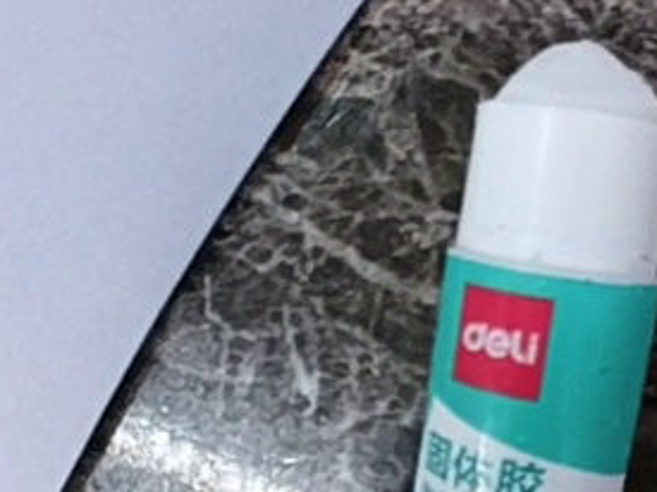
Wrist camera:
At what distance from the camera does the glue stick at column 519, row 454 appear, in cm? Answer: about 7.6 centimeters
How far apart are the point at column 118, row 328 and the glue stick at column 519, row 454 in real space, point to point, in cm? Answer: about 6.4 centimeters
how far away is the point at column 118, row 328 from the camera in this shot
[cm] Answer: about 11.6 centimeters
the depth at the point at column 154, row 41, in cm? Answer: about 11.3 centimeters
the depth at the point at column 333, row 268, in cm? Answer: about 10.6 centimeters
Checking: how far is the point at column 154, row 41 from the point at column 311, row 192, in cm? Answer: about 3.2 centimeters
